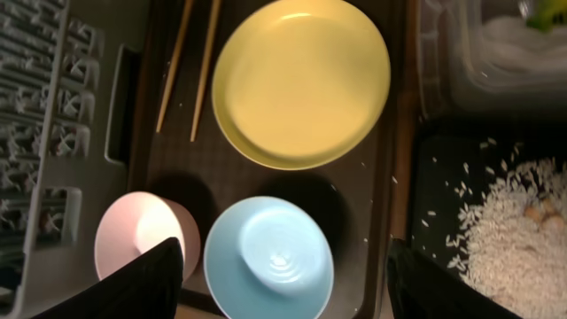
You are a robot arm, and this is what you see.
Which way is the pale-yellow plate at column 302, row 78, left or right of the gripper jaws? right
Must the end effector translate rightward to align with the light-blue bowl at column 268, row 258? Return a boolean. false
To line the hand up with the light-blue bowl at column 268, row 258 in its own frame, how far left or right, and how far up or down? left 13 mm, down 146 mm
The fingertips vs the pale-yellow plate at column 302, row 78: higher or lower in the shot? lower
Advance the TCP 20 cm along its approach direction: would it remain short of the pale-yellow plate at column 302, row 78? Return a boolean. true
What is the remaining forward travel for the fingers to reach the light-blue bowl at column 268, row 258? 155 mm
